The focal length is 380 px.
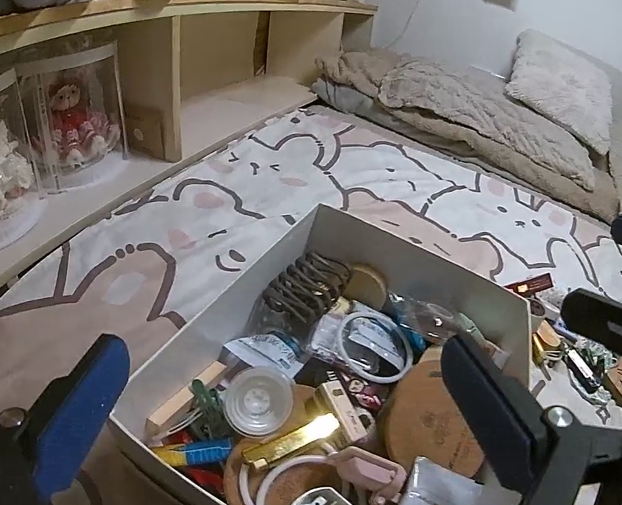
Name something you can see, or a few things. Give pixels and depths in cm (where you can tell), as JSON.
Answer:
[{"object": "white ring", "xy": [368, 341]}, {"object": "gold bar", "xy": [292, 440], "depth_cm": 24.9}, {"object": "white open box", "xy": [481, 282], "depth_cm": 36.8}]

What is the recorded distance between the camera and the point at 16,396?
25.8cm

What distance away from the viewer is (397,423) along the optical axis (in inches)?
10.24

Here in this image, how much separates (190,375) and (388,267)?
23.6 centimetres

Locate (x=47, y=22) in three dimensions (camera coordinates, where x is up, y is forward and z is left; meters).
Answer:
(0.240, 0.265, 0.273)

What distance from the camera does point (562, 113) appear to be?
2.845 ft

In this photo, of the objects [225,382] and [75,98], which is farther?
[75,98]

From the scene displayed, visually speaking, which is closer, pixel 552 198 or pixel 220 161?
pixel 220 161

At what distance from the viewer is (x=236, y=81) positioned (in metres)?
1.031

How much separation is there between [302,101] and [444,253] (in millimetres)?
586

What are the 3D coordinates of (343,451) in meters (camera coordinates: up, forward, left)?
(-0.133, 0.225, -0.024)

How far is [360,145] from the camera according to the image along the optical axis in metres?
0.826

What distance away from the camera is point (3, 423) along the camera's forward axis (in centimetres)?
5.8

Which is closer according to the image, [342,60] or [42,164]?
[42,164]

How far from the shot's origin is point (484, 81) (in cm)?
96.3

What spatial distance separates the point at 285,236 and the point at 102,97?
1.324 ft

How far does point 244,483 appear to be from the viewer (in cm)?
22.4

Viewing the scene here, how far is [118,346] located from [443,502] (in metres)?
0.250
